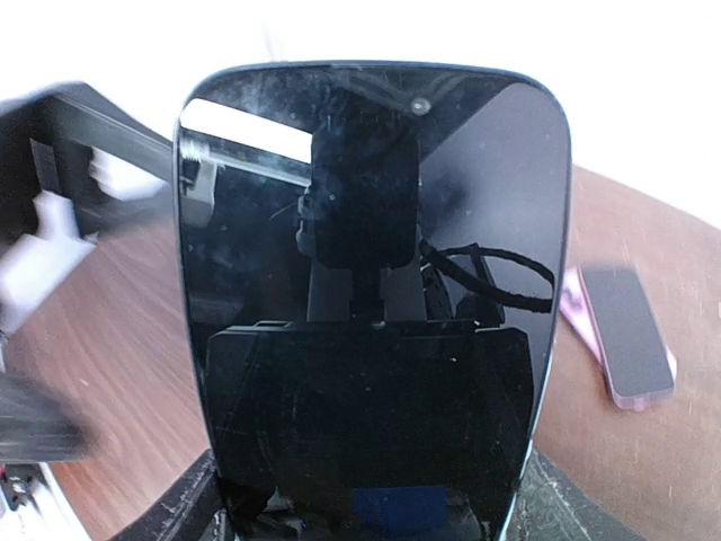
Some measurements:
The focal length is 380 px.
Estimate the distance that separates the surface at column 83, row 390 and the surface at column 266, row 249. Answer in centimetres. 41.5 cm
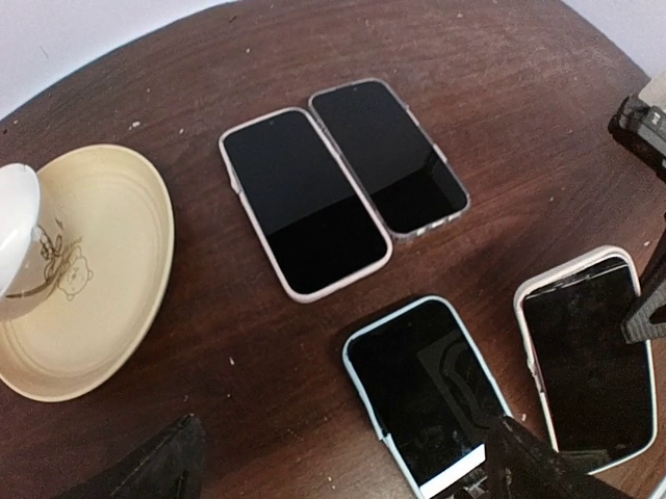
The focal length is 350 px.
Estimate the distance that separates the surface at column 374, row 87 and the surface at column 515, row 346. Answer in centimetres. 24.0 cm
